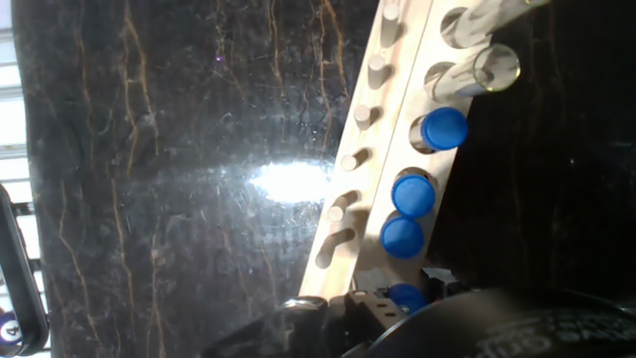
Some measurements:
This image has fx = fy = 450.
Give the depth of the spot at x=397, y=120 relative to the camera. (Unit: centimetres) 22.9 cm
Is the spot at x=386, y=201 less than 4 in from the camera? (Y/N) N
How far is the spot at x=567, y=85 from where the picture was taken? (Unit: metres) 0.315 m
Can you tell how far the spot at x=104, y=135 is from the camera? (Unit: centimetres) 34.0 cm
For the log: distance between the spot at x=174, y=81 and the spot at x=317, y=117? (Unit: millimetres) 110 mm
